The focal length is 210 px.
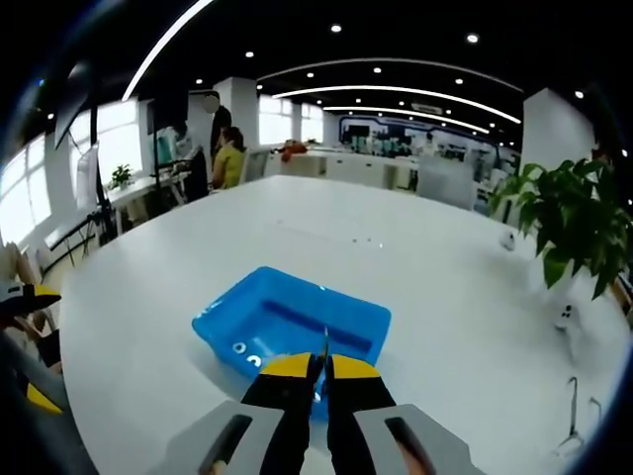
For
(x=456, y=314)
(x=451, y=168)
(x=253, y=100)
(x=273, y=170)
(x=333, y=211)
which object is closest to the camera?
(x=456, y=314)

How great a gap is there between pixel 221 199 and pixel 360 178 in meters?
2.08

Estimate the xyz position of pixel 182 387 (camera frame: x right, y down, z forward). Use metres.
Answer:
(-0.144, 0.142, 0.149)

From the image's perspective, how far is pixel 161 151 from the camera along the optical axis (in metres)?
1.14

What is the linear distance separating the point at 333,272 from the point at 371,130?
5.40m

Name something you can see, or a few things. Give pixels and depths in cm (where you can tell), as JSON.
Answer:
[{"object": "tweezers", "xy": [326, 339]}, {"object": "blue container", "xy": [341, 312], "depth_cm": 22.2}]

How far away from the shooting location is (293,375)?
0.249 feet

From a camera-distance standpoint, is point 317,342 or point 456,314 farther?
point 456,314

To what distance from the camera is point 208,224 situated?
513mm

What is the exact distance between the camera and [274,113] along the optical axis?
14.135ft

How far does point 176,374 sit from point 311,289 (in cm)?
18.9

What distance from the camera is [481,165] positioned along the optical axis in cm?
210.3

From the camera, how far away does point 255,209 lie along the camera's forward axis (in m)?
0.61

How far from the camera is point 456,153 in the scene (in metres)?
3.98

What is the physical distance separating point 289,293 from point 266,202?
495 mm

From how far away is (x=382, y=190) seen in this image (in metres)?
0.87

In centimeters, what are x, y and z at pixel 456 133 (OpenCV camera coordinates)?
(354.1, -307.9, 387.8)

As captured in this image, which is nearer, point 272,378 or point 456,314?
point 272,378
